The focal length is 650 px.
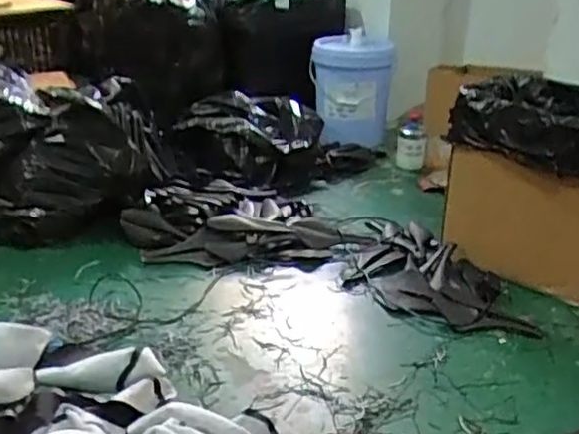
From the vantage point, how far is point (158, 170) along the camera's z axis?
189.7cm

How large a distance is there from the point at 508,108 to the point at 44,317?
1.126m

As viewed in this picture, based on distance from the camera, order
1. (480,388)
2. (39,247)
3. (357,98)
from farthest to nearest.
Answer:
1. (357,98)
2. (39,247)
3. (480,388)

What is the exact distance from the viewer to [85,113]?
1.643 metres

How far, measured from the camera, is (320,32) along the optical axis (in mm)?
2795

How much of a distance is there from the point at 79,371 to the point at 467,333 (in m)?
0.788

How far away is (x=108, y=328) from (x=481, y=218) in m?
0.892

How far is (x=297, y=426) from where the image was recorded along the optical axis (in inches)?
44.69

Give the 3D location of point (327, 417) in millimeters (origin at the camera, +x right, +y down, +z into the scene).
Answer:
(69, 358, 1155)

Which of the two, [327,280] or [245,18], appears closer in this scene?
[327,280]

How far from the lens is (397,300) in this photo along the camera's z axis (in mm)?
1499

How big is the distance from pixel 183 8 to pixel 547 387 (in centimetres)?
173.6

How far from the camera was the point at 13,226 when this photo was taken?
1652 mm

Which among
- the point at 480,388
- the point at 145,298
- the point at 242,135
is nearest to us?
the point at 480,388

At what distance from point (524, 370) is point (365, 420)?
356 mm

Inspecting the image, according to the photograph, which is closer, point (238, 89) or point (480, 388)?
point (480, 388)

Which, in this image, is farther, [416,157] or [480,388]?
[416,157]

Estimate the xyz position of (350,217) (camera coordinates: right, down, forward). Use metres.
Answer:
(0.186, 0.000, 1.971)

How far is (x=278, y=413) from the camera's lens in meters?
1.154

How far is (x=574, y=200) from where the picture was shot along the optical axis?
1.441 meters

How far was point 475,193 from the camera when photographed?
61.00 inches

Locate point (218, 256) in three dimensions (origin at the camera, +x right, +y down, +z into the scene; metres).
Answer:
(-0.179, 0.100, 1.637)

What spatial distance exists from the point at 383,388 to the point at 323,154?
120.8 cm
